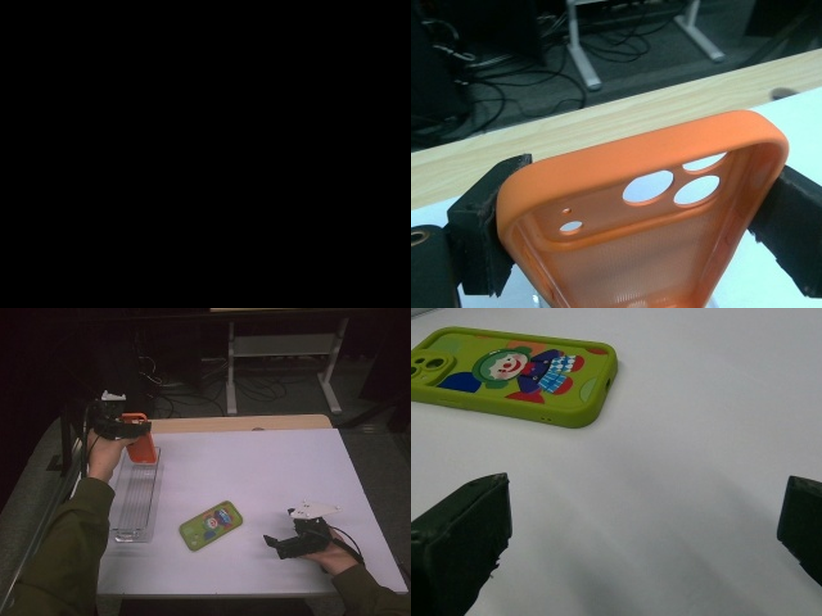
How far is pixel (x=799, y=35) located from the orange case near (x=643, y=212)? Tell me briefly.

About 171.3 cm.

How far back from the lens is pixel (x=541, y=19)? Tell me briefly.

175.9 cm, roughly.

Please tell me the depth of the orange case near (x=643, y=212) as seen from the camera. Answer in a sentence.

I'd estimate 8.2 cm.

